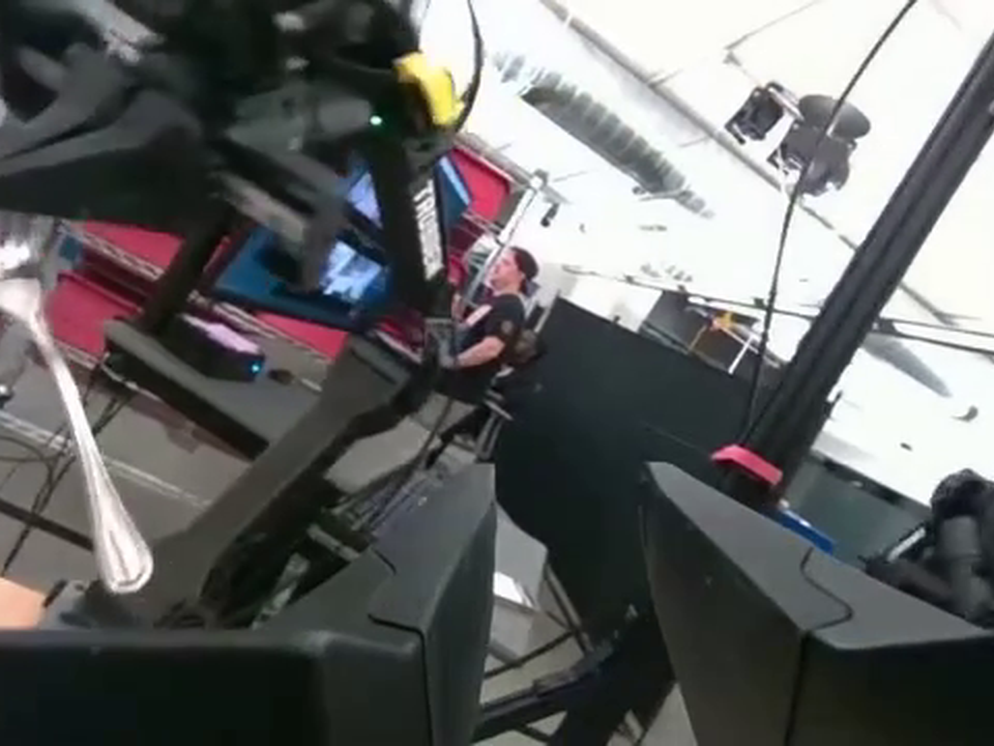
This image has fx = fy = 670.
Operator: sideways move needed to align with the spoon at 7,239? Roughly is fine. Tell me briefly.
Robot: It comes to 20 centimetres left.
Operator: in gripper frame, up/down to the spoon at 7,239? Roughly is fine. Tell me briefly.
Robot: Should be 2 centimetres up.
Operator: how far do I still have to push forward to be even with the spoon at 7,239
Roughly is fine. Tell me briefly.
Robot: Approximately 16 centimetres.
